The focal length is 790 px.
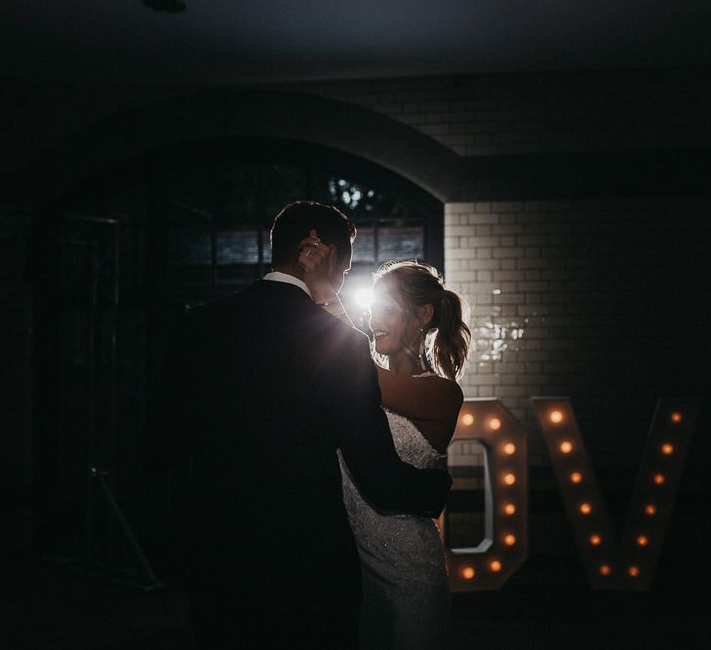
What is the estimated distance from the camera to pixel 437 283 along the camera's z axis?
2.81 metres

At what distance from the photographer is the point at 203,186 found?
24.1 feet

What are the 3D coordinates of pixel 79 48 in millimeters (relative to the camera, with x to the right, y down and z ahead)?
(-2223, -2230, 6367)

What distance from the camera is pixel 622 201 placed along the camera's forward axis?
265 inches

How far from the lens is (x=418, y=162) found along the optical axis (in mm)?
6934

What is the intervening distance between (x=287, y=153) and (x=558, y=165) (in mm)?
2424

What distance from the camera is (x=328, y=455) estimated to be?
174cm

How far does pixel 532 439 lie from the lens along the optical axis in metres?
6.73

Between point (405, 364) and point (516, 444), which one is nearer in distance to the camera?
point (405, 364)

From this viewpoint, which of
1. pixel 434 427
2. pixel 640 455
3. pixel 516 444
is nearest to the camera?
pixel 434 427

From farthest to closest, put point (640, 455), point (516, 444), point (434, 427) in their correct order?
point (640, 455) → point (516, 444) → point (434, 427)

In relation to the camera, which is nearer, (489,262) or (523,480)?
(523,480)

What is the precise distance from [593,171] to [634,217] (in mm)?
528

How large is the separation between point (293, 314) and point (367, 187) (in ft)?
18.4

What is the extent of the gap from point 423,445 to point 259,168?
5192mm

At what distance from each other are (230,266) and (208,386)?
218 inches

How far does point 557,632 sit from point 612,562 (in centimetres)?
101

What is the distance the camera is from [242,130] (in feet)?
23.3

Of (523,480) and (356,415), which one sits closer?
(356,415)

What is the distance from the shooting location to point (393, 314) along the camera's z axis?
2773mm

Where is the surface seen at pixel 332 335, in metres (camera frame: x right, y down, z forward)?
(-0.05, 0.02, 1.74)

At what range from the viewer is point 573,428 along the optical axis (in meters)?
5.70

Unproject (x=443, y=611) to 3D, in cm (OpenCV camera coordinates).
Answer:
(27, 90, 247)
